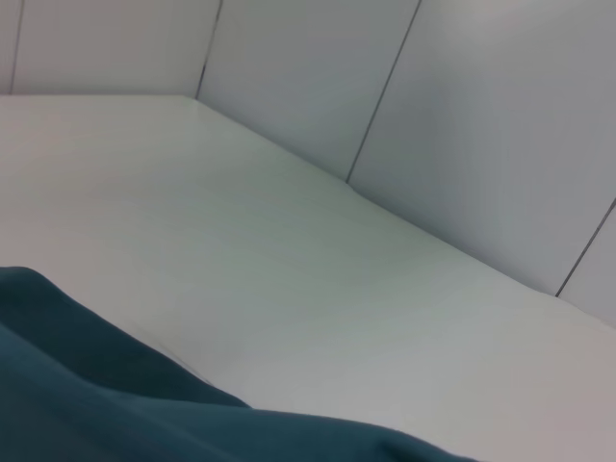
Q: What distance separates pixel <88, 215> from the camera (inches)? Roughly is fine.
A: 25 in
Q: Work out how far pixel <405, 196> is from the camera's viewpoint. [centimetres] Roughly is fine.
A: 97 cm
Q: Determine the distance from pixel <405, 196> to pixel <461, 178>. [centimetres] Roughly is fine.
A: 10 cm
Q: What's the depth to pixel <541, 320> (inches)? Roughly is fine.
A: 31 in
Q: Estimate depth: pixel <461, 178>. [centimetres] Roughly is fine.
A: 92 cm
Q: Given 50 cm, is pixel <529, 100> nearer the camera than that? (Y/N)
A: N
